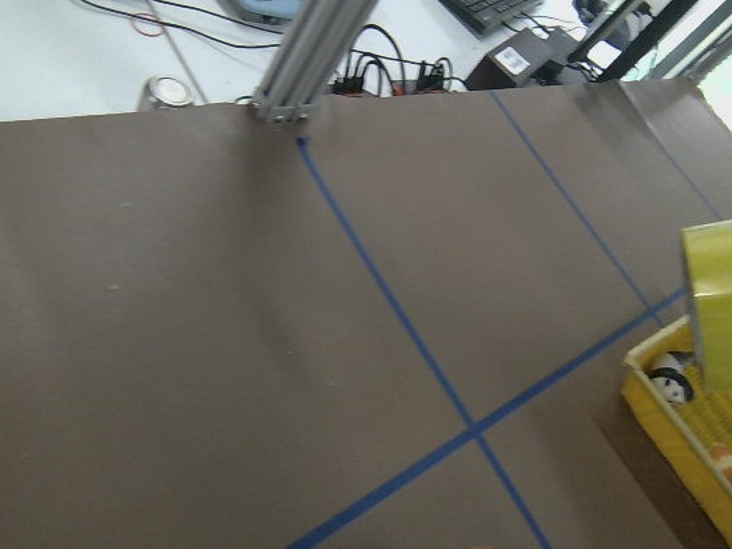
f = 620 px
Input: Could you estimate how far pixel (60, 164) is from the camera?
Output: From the viewpoint of this photo, pixel (60, 164) is 0.501 m away.
Input: What's the distance to pixel (110, 289) from the camera position?
Output: In camera coordinates, pixel (110, 289) has a depth of 0.465 m.
Input: Is it pixel (347, 464) or pixel (583, 213) that's farther from the camera?
Output: Measured from the camera, the farther of pixel (347, 464) and pixel (583, 213) is pixel (583, 213).
